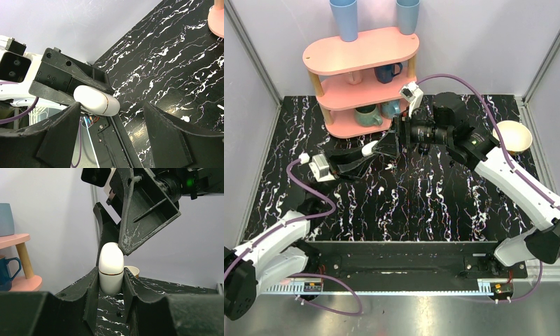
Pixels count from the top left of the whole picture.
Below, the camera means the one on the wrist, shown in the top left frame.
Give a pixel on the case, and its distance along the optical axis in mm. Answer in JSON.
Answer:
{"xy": [95, 101], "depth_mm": 141}

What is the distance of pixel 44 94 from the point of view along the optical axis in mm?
197

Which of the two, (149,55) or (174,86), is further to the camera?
(149,55)

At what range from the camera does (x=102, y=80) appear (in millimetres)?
223

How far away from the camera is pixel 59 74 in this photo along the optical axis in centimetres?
21.6

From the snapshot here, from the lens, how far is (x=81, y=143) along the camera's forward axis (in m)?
0.62

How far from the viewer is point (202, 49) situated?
458 millimetres

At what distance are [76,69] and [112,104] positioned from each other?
7.7cm

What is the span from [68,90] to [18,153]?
0.17m

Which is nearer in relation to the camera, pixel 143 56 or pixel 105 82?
pixel 105 82

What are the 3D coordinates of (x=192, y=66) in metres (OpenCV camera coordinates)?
(0.267, -0.064, 0.458)

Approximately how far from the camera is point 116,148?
1.676 ft

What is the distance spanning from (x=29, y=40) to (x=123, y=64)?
42.9 centimetres

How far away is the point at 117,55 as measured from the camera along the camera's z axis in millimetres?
676

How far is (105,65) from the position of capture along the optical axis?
0.70 m

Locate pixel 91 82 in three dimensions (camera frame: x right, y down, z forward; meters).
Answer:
(-0.027, -0.003, 0.174)

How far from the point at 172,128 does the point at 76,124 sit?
0.284ft

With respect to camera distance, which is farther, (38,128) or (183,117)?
(183,117)
